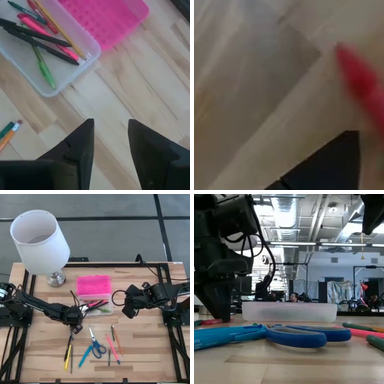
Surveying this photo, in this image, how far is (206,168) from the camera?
0.357 feet

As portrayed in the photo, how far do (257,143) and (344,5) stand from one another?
0.134 feet

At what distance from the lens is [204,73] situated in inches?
4.14

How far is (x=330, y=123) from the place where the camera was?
103 mm

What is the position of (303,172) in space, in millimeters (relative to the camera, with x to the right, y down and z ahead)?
(3, 15, 81)

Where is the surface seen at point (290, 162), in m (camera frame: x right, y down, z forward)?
(0.001, 0.017, 0.106)

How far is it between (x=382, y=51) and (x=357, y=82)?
0.01m

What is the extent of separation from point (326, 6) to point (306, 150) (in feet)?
0.12

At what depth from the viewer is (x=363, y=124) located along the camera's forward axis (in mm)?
102

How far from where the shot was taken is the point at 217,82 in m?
0.10

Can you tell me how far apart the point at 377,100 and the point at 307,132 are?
20 millimetres

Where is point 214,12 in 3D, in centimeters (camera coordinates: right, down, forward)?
(-1.7, -2.0, 10.3)

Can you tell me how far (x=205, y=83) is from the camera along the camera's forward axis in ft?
0.35

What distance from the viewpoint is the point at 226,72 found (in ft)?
0.34

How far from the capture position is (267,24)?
10.1 centimetres

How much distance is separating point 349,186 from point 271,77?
3.4cm

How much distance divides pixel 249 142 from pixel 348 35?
37mm

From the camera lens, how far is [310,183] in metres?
0.07
